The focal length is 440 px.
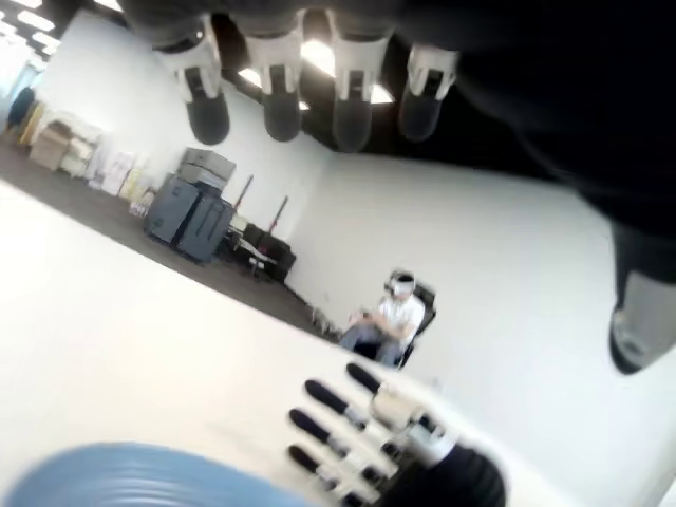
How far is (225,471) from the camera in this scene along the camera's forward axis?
0.580 ft

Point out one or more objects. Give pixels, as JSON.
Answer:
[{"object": "plate", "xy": [138, 481]}]
